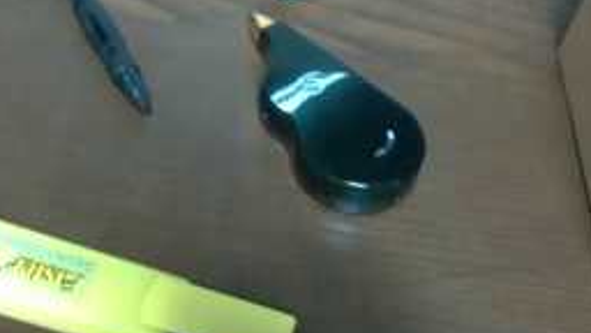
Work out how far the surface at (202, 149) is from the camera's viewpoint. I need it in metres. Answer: 0.269
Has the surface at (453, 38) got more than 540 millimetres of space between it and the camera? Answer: no
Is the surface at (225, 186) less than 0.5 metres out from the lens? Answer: yes
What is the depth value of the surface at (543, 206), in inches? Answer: 10.7
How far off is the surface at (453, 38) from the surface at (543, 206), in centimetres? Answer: 9.0
